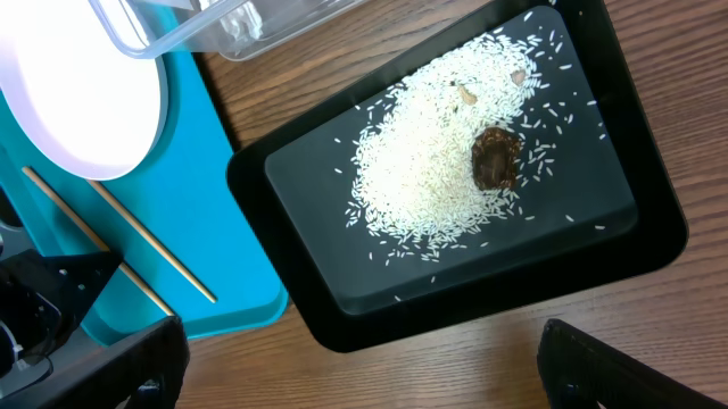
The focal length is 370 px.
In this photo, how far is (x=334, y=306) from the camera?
0.338 meters

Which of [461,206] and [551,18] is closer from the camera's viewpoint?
[551,18]

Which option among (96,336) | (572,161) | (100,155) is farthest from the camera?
(96,336)

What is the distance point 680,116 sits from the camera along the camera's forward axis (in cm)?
22.8

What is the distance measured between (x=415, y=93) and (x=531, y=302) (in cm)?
16.8

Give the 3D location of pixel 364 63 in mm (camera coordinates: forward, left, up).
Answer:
(273, -3, 104)

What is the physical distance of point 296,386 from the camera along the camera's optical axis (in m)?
0.393

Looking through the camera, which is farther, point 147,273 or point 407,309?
point 147,273

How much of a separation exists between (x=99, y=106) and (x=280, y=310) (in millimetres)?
256

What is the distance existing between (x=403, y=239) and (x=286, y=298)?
12.8 centimetres

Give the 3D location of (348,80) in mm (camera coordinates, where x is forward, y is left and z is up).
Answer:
(280, 9, 93)

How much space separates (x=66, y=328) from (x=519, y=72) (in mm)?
426

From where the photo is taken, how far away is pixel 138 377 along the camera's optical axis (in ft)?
0.247

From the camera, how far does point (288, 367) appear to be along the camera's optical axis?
1.271 ft

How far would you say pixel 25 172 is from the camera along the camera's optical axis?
40.5 cm

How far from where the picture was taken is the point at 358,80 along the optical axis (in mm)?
278

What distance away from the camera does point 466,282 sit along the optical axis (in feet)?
0.977

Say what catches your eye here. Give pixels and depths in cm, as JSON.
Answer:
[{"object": "black tray", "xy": [671, 227], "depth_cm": 22.3}]
